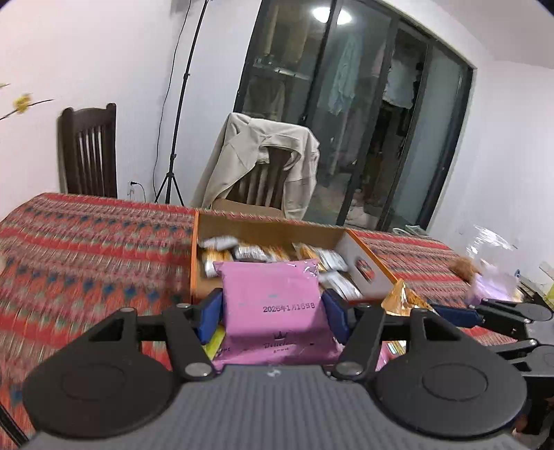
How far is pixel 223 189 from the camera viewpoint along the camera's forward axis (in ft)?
3.99

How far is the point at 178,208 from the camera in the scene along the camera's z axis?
606 mm

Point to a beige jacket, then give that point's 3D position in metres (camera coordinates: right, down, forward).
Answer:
(263,155), at (-0.054, -0.370, 1.233)

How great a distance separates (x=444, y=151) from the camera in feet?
7.28

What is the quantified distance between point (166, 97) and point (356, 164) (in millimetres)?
1622

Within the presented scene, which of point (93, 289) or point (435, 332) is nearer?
point (435, 332)

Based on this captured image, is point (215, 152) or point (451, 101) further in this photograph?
point (451, 101)

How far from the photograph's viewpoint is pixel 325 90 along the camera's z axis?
2165 millimetres

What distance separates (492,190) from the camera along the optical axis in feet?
6.26

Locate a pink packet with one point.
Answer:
[274,304]

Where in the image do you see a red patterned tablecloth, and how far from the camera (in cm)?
(87, 249), 37.2 cm

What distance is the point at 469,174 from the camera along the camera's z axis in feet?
6.95

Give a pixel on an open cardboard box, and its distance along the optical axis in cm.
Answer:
(277, 230), 51.3 cm

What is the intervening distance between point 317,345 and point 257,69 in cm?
213.9

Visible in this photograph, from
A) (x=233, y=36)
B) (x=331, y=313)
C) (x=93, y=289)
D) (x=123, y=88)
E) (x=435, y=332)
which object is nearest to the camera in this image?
(x=435, y=332)

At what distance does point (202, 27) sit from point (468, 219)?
9.600 feet

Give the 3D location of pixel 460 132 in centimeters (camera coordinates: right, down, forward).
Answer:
(201.8, -107.9, 212.3)

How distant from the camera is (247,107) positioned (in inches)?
74.85

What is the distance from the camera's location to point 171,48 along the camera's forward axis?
1223 mm

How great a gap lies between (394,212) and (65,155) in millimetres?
2699

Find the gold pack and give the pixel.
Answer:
[402,297]

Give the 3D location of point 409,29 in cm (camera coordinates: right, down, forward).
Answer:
(126.7, -189.0, 161.6)
